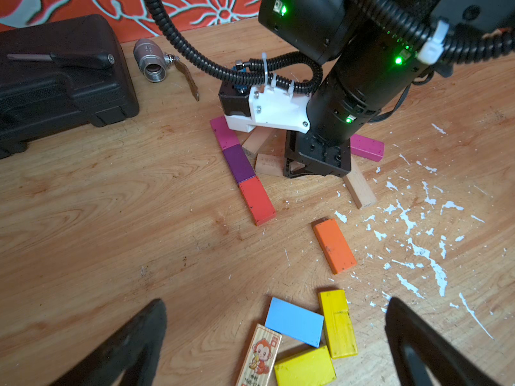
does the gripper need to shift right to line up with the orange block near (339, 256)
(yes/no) Yes.
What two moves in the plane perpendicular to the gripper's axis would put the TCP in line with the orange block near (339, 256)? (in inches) The sideways and vertical offset from the gripper's axis to the orange block near (339, 256) is 3.1 in to the right and 4.1 in down.
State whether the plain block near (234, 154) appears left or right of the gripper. Left, I think.
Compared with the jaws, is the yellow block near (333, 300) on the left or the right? It's right for the yellow block near (333, 300).
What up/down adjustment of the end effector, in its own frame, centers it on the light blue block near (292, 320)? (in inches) You'd move 5.5 in down.
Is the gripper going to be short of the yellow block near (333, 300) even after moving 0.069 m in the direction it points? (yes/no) Yes.
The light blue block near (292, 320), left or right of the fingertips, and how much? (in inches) Just about 0.7 in to the right.
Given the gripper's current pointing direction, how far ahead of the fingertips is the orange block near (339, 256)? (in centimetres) That'd be 13.9 cm.
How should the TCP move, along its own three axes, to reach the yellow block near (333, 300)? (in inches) The gripper should go 2.6 in to the right, 5.2 in down and 4.0 in forward.
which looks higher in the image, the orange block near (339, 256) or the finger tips The orange block near (339, 256) is higher in the image.
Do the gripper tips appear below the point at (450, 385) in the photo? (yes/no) No.
